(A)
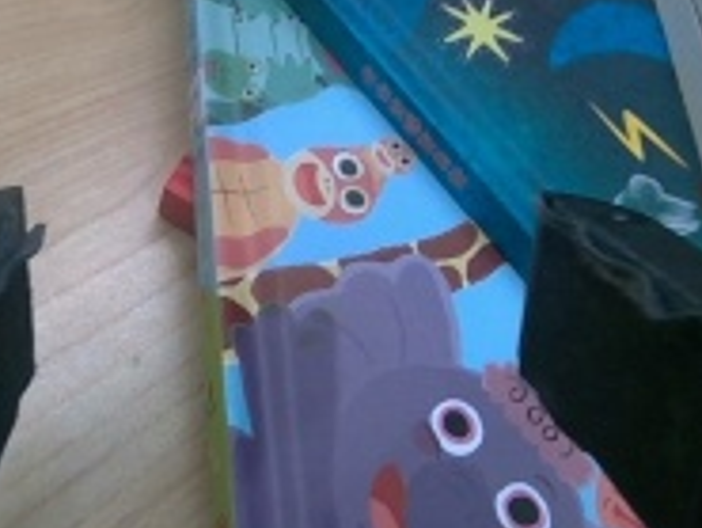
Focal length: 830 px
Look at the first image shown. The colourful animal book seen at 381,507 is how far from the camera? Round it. 13 centimetres
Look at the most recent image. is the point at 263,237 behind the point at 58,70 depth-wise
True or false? false
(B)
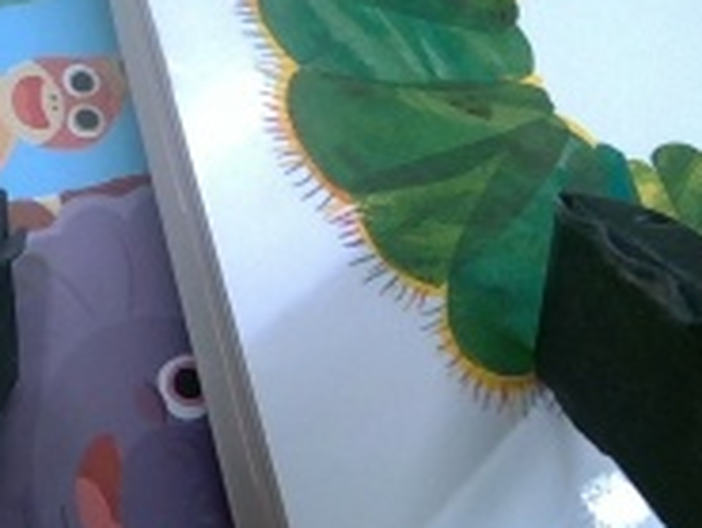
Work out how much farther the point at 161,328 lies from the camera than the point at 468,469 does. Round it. 2 centimetres
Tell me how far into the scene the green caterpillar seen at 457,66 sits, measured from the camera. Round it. 11 centimetres
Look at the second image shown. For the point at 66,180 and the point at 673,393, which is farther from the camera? the point at 66,180
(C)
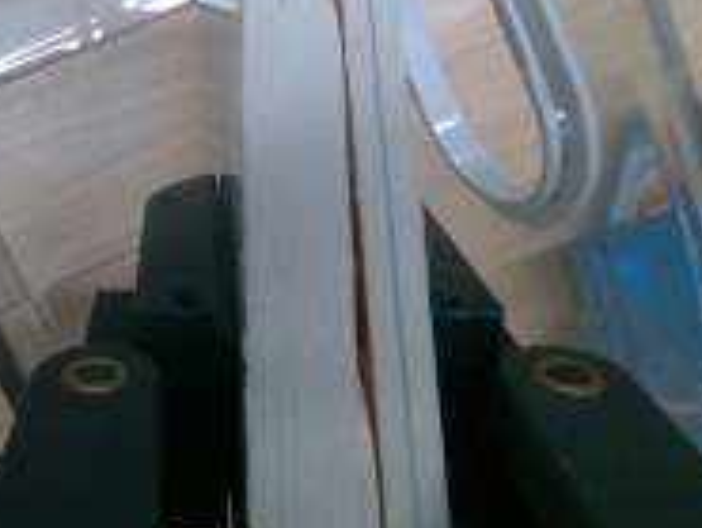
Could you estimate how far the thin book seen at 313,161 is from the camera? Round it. 8 centimetres
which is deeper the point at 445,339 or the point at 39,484 the point at 445,339
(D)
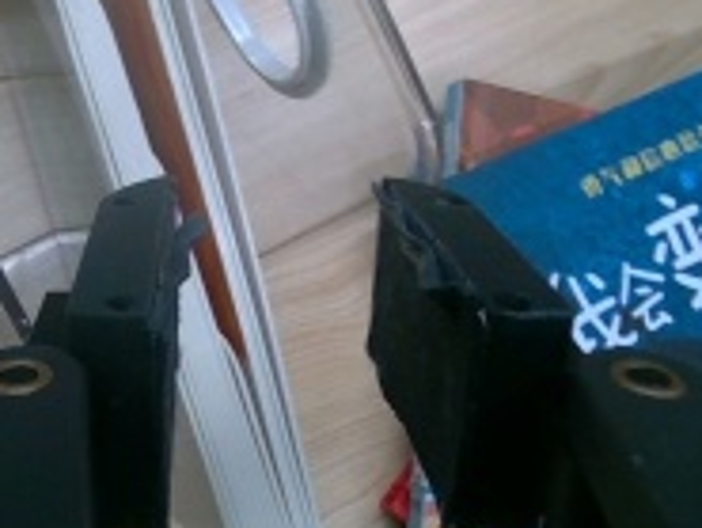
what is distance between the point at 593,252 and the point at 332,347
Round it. 10 centimetres
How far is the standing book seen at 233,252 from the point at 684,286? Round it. 23 centimetres
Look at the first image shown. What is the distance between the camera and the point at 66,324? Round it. 14 centimetres
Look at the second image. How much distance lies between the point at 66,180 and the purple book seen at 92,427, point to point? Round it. 4 centimetres
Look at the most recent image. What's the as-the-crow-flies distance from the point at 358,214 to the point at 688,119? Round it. 13 centimetres
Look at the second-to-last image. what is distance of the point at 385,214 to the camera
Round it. 8 centimetres
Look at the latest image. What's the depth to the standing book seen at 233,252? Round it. 12 centimetres
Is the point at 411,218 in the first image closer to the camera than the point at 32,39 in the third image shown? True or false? true
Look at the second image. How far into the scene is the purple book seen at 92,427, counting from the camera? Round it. 10 centimetres
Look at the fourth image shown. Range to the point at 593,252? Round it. 30 centimetres
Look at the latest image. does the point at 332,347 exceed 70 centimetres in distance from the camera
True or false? false
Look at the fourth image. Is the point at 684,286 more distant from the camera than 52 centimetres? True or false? false
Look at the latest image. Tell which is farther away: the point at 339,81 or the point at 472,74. the point at 472,74
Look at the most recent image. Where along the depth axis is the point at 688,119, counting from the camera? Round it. 33 centimetres
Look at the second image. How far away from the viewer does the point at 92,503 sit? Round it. 10 centimetres
